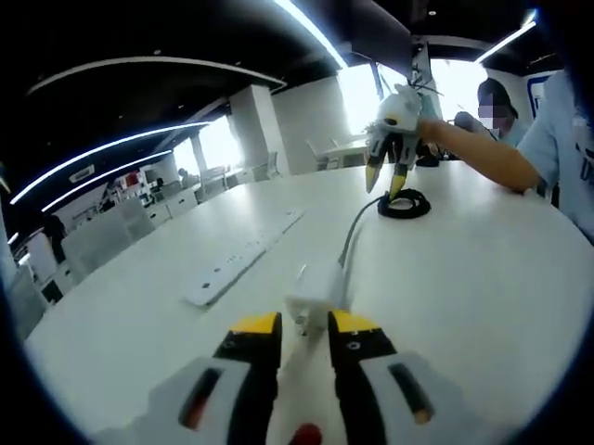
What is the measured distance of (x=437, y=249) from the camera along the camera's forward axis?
0.583ft

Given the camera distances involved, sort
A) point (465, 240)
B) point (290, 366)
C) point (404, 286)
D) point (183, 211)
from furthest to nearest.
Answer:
point (183, 211), point (465, 240), point (404, 286), point (290, 366)

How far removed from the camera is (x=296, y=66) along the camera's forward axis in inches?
135.62

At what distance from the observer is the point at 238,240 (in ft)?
1.085

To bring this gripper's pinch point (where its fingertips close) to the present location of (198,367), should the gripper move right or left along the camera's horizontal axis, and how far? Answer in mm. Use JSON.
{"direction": "left", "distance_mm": 36}

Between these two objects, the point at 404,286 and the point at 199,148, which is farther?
the point at 199,148

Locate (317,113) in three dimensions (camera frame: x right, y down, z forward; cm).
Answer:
(41.5, -269.7, 434.2)

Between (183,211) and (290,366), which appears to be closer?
(290,366)

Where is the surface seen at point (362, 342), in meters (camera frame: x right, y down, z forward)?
(0.027, 0.053, 0.071)

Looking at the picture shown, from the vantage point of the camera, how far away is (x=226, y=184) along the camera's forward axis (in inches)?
104.95

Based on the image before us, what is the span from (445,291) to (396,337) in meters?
0.063

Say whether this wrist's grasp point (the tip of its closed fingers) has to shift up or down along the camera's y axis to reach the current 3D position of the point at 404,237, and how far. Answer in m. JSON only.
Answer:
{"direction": "up", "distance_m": 0.031}

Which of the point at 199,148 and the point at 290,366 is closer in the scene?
the point at 290,366

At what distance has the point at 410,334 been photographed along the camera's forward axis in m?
0.106

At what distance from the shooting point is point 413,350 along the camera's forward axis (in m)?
0.093

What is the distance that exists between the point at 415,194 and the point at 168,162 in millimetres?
6850

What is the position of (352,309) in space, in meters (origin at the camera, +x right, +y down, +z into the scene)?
(0.042, 0.072, 0.146)

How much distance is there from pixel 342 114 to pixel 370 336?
4973mm

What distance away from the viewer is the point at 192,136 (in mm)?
5142

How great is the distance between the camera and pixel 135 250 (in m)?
0.444

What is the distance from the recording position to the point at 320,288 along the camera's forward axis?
4.49 inches

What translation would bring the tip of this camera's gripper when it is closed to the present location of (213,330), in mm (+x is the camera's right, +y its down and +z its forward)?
(-79, 51, 24)

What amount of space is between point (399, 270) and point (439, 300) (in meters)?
0.056

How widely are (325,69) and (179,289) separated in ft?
17.443

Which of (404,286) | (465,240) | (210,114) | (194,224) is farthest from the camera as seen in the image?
(210,114)

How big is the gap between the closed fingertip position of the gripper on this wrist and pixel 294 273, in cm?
8.9

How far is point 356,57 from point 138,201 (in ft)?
16.004
